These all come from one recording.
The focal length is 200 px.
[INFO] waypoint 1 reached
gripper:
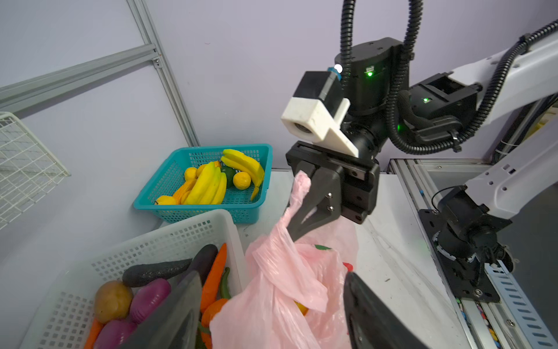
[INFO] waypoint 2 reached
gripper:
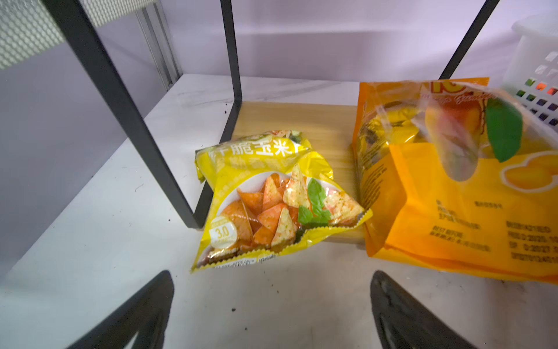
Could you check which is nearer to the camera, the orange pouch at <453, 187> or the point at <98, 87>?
The point at <98, 87>
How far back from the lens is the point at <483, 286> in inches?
6.0 inches
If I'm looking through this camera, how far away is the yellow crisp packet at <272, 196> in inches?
5.4 inches
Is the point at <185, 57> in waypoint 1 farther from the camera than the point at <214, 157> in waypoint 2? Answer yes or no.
Yes
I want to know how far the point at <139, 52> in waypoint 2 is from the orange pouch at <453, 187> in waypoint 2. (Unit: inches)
17.6 inches
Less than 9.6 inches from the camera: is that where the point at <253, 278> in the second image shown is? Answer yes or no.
Yes
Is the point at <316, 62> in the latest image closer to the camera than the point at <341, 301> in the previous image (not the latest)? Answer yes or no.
No
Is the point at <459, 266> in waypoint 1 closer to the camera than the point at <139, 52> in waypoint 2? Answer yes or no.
No
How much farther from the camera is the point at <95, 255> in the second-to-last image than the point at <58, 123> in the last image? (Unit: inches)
7.8 inches
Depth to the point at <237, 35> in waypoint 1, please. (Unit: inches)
20.8 inches
